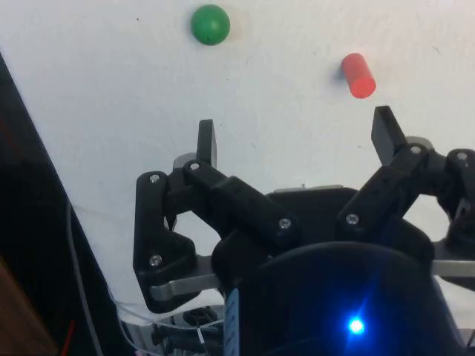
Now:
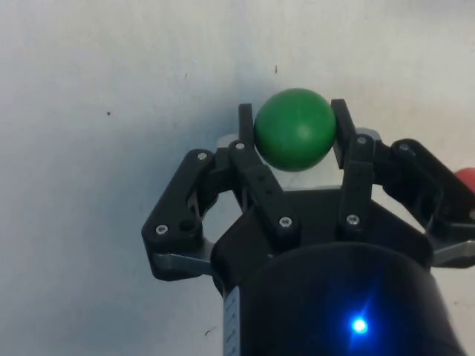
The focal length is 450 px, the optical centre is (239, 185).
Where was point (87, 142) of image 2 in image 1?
[126, 37]
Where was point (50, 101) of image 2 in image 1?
[105, 12]
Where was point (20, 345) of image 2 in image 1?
[91, 169]
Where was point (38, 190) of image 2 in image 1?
[100, 66]
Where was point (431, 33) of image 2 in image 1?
out of view
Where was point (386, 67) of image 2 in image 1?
out of view
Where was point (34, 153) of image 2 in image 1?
[97, 43]
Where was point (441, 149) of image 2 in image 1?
[336, 40]
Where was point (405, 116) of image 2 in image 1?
[311, 19]
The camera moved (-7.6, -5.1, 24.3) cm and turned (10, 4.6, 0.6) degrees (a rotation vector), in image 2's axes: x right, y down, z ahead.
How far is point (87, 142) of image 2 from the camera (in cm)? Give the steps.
Same point in image 1: (126, 37)
Lens distortion: small
Without the rotation = (126, 37) rotated by (-10, -4.6, -0.6) degrees = (91, 119)
Parallax in y = 119 - 142 = -23 px
Pixels from centre = 119 - 185 = -66 px
Depth = (focal length * move down - pixels from centre * move ahead) / parallax = (450 * (-5.1) - (-66) * 24.3) / (-23) = (-2295 - (-1603.8)) / (-23) = -691.2 / (-23) = 30.1 cm
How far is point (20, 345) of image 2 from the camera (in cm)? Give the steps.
Same point in image 1: (91, 169)
Lens distortion: small
Without the rotation = (91, 169) rotated by (-10, -4.6, -0.6) degrees = (48, 251)
Parallax in y = 251 - 345 = -94 px
Pixels from centre = 251 - 185 = 66 px
Depth = (focal length * move down - pixels from centre * move ahead) / parallax = (450 * (-5.1) - 66 * 24.3) / (-94) = (-2295 - 1603.8) / (-94) = -3898.8 / (-94) = 41.5 cm
